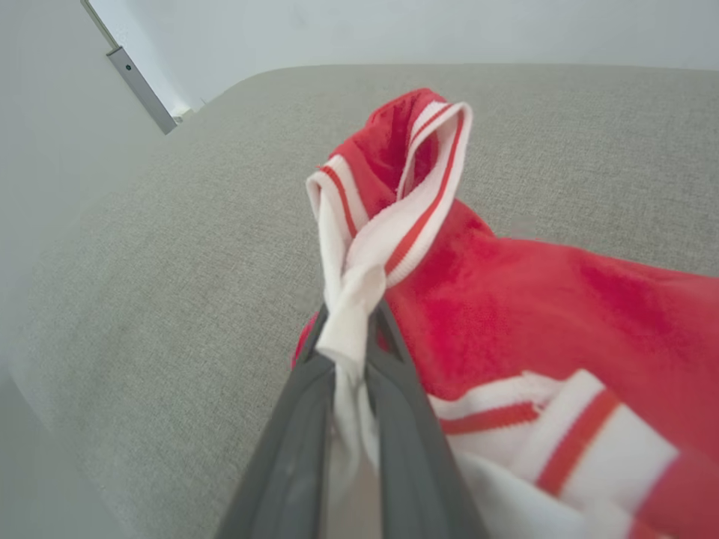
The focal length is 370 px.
1. Check if the surface at <246, 42> is closer to camera than the surface at <327, 102>.
nope
2. quick check: the surface at <490, 58> or the surface at <550, 177> closer to cam?
Closer: the surface at <550, 177>
3. Straight-line distance, the surface at <550, 177> to the surface at <258, 52>? No need to be exact.
The distance is about 76 cm.
4. Depth-wise, which is further back, the surface at <258, 52> or the surface at <669, 211>?
The surface at <258, 52> lies farther out.
5. Find the depth of the surface at <583, 126>. No need to be exact.
I'd estimate 23 cm.
